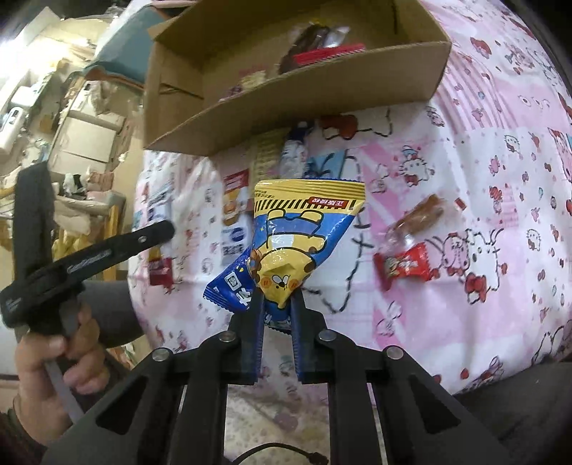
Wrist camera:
[request] In this picture, how far from the camera is the point at (274, 372)? No need to be exact. Don't use digits.
[reply] Eighteen centimetres
[request] How far does the camera sit from the point at (120, 387)? No need to be exact. Don't use digits.
[reply] Five centimetres
[request] Which is further into the scene, the point at (247, 330) or the point at (411, 259)?
[reply] The point at (411, 259)
[request] Need the closer of the point at (435, 259) and the point at (131, 115) to the camera.
[reply] The point at (435, 259)
[request] How much distance separates the camera from the point at (426, 342)? No need to be exact. Don't use digits.
[reply] Twelve centimetres
